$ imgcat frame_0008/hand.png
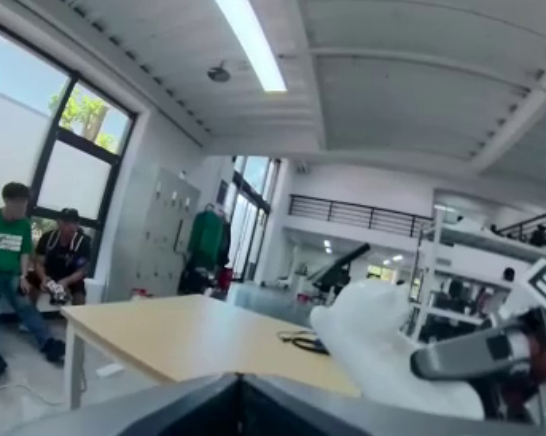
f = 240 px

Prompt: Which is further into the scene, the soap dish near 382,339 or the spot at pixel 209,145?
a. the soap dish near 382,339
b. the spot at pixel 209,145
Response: b. the spot at pixel 209,145

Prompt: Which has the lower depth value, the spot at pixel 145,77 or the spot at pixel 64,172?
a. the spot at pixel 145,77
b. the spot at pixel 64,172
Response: b. the spot at pixel 64,172

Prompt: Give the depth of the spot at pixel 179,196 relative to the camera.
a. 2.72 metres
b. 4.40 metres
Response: a. 2.72 metres

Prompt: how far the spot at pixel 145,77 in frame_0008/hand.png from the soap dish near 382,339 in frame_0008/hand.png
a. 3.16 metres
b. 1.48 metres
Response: a. 3.16 metres

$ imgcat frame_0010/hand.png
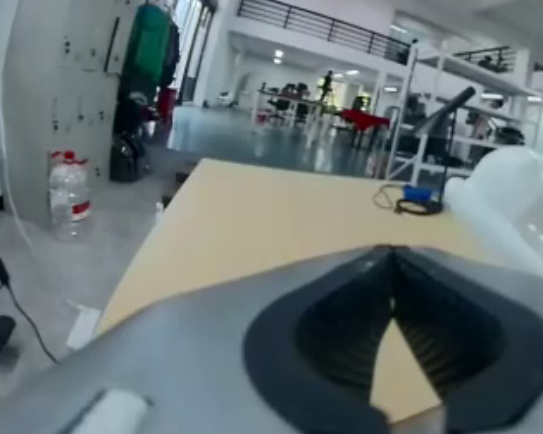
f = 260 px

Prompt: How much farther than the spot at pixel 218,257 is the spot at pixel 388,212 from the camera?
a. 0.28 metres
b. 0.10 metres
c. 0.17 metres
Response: a. 0.28 metres

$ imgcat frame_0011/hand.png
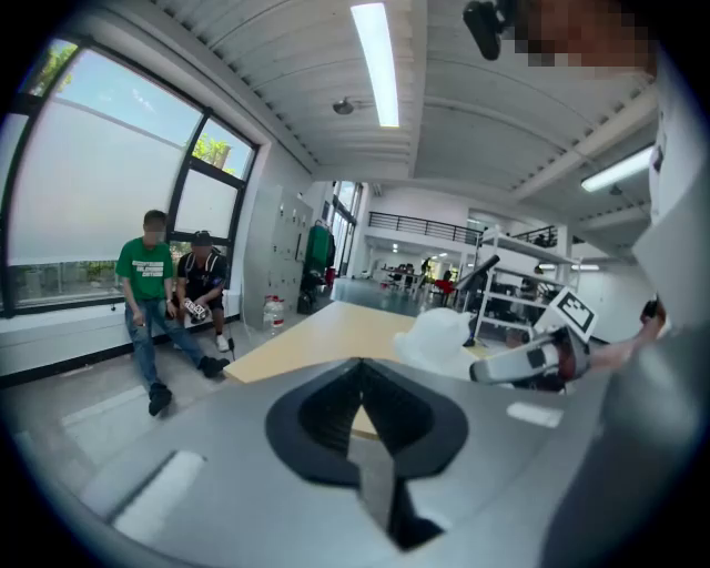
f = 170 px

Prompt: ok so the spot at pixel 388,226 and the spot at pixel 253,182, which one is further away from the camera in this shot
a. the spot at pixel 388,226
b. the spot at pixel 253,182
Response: a. the spot at pixel 388,226

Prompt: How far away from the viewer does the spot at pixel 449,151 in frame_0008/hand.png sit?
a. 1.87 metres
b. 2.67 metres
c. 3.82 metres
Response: b. 2.67 metres

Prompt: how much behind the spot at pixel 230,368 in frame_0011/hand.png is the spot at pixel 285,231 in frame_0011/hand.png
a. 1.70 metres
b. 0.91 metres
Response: a. 1.70 metres

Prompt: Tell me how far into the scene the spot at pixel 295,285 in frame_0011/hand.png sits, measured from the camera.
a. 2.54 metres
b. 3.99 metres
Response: a. 2.54 metres

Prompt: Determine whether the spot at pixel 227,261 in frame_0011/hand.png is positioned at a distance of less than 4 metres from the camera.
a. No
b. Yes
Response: b. Yes

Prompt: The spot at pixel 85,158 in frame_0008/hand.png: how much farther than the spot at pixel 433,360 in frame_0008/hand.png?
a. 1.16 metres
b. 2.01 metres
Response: b. 2.01 metres

